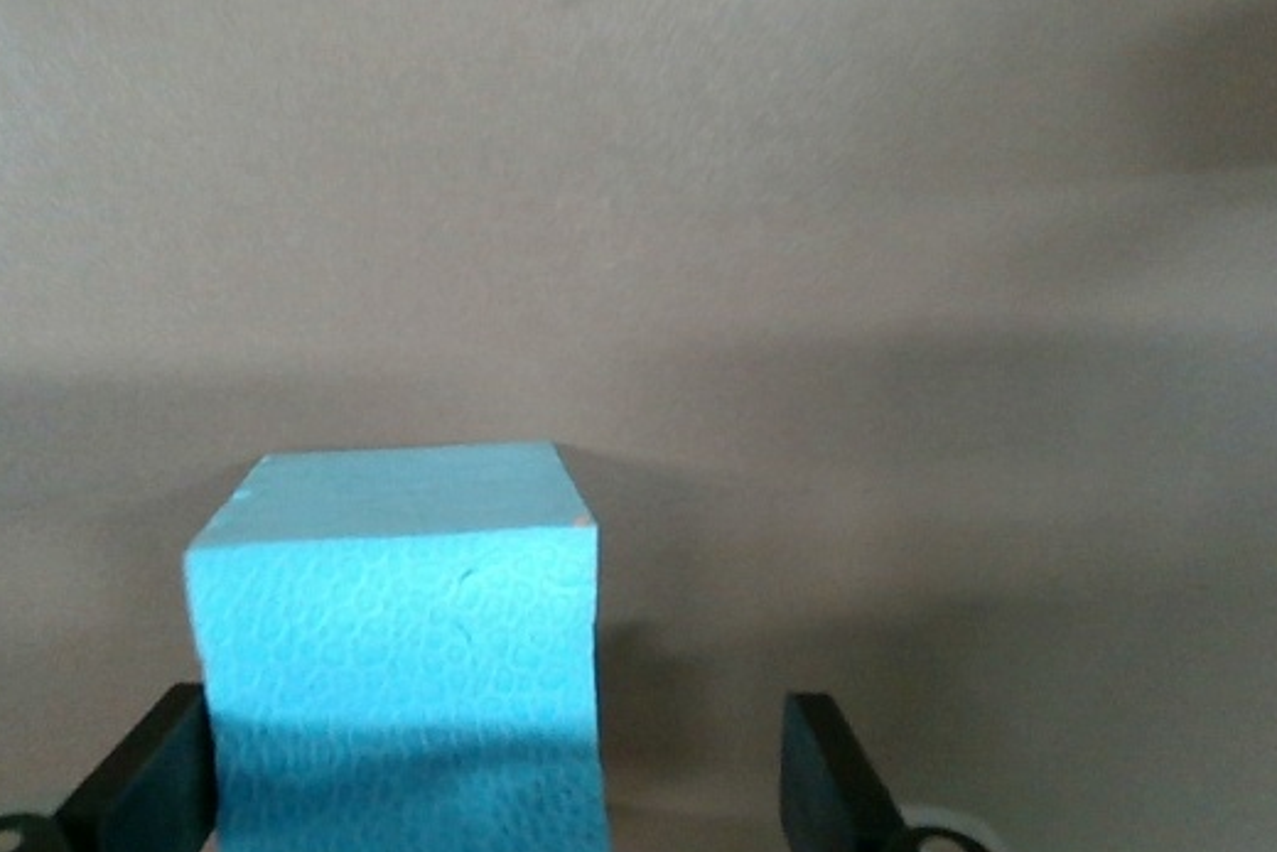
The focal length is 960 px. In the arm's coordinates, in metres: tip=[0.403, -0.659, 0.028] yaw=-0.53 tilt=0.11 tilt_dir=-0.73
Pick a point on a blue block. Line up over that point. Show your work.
Blue block: pixel (406, 676)
Going straight down, the gripper lands at: (505, 741)
Offset right in the image ≈ -0.015 m
Offset up in the image ≈ 0.021 m
Image right, in the arm's axes = (cos(yaw), sin(yaw)) = (cos(-0.53), sin(-0.53)) = (0.863, -0.506)
Image up, in the arm's axes = (-sin(yaw), cos(yaw)) = (0.506, 0.863)
Move = offset right · image right + offset up · image up = -0.015 · (0.863, -0.506) + 0.021 · (0.506, 0.863) = (-0.002, 0.026) m
Target = tip + move = (0.403, -0.659) + (-0.002, 0.026) = (0.401, -0.633) m
Distance to move = √((-0.002)² + 0.026²) = 0.026 m
Lined up before the move (within 0.02 m)? 0.026 ≥ 0.02, so no
